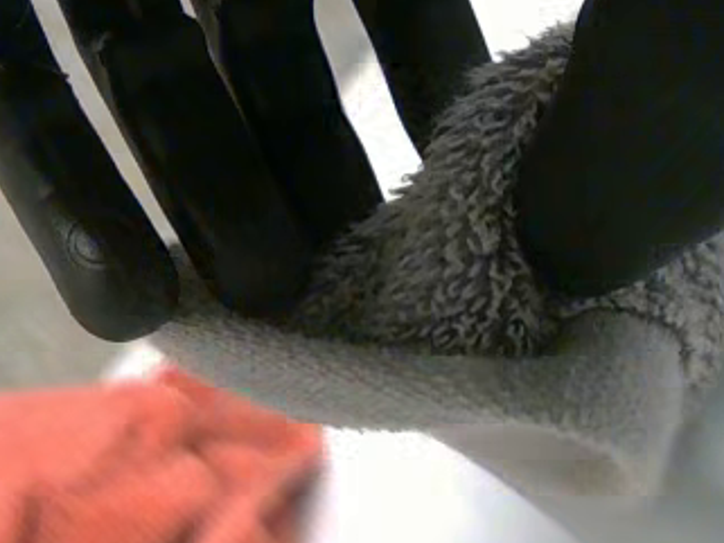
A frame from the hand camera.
distance camera to point x=265, y=289	5 in
more remote of point x=19, y=332 and point x=271, y=298	point x=19, y=332
point x=271, y=298 / point x=183, y=152 distance	1 in
lens-to-point x=217, y=25 distance	6 in
depth margin point x=41, y=499 over point x=255, y=332	6 in
point x=183, y=152 depth from viewpoint	5 in
